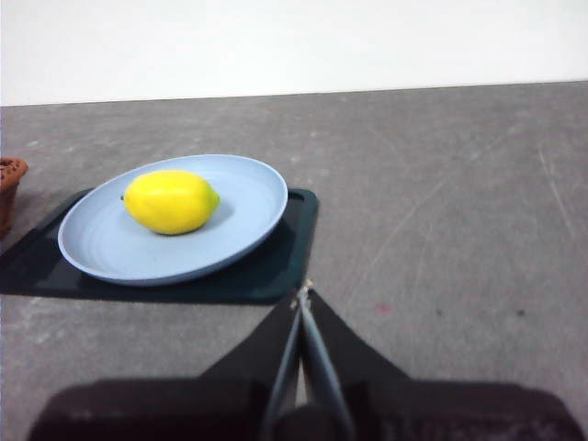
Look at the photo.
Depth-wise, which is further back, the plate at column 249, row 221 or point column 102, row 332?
plate at column 249, row 221

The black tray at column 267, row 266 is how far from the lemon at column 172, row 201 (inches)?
3.8

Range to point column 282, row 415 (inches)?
3.6

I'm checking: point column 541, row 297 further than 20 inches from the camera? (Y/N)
N

